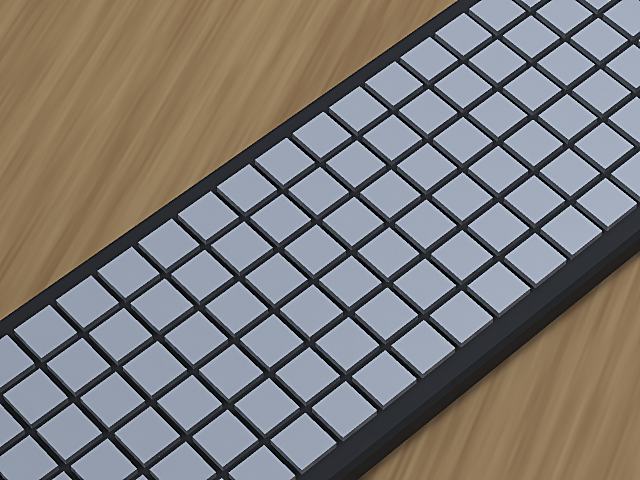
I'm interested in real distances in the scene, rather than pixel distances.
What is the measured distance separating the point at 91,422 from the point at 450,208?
0.157 metres

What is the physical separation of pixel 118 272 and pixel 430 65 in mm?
153

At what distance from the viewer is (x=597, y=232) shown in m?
0.728

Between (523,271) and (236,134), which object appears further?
(236,134)

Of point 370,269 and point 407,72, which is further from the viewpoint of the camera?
point 407,72

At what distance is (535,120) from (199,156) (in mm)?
131

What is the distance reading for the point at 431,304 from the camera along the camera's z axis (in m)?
0.709

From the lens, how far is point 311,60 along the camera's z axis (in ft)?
2.620

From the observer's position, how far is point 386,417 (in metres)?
0.686

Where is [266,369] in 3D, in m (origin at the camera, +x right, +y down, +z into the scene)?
(-0.019, 0.046, 0.697)

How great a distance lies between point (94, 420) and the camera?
685mm

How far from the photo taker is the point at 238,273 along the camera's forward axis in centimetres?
71.9

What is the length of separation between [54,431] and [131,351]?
0.134ft

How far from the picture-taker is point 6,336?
0.701m

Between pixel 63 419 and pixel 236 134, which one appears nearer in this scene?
pixel 63 419

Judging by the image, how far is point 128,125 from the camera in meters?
0.779

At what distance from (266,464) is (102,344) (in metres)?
0.076

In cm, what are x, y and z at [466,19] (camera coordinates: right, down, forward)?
(5.8, -8.8, 78.9)

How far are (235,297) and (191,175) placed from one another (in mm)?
73

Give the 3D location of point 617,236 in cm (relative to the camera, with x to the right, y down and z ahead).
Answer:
(11.0, -0.1, 73.1)

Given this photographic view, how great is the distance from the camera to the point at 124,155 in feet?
2.527
